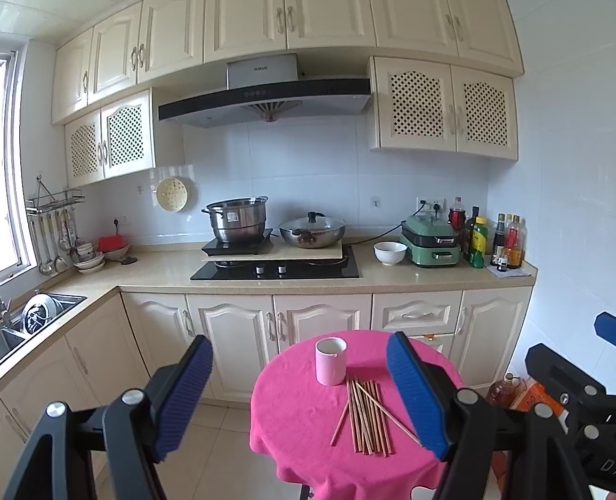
the surface at (305, 322) distance from lens: 120 cm
Euclidean distance the surface at (494, 255) to the surface at (228, 467): 164 cm
the surface at (228, 467) depth from viewpoint: 104 cm
distance from camera to the surface at (457, 113): 113 cm
dist the surface at (259, 345) to the surface at (457, 113): 143 cm
lens-to-surface at (449, 324) distance: 116 cm
measured depth of the surface at (494, 255): 122 cm
